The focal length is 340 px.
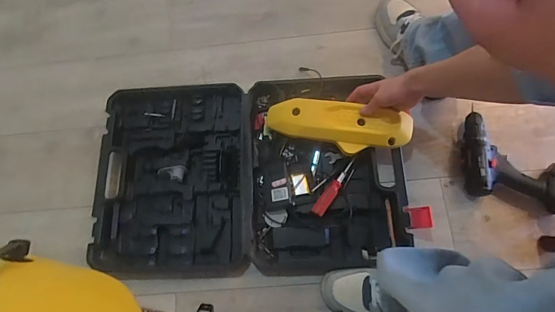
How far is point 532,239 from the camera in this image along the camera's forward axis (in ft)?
2.257

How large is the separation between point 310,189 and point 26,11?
856mm

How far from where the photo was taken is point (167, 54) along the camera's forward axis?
866 mm

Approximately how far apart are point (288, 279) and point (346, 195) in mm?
210

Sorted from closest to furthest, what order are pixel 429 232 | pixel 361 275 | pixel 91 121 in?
pixel 361 275, pixel 429 232, pixel 91 121

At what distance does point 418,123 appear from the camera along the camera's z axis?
777mm

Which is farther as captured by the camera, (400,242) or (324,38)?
(324,38)

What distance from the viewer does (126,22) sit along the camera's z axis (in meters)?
0.900

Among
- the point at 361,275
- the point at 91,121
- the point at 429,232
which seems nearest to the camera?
the point at 361,275

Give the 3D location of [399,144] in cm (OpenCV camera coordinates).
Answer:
(24.8, -2.4, 69.5)

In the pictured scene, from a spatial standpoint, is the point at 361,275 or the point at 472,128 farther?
the point at 472,128

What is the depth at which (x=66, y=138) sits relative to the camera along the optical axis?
82.2 centimetres

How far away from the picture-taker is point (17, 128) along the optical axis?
0.825m

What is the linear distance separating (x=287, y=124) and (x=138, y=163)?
34.9cm

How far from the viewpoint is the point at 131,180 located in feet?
2.490

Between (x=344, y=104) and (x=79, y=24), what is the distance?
713mm

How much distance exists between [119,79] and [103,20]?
183 millimetres

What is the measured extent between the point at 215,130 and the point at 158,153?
0.140 meters

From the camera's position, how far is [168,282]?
71.7 centimetres

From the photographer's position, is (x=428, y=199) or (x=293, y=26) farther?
(x=293, y=26)

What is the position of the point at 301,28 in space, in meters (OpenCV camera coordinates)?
(0.062, -0.325, 0.869)

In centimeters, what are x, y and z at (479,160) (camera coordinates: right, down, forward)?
(41.5, 1.0, 69.9)

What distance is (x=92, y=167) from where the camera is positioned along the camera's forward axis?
0.784 metres
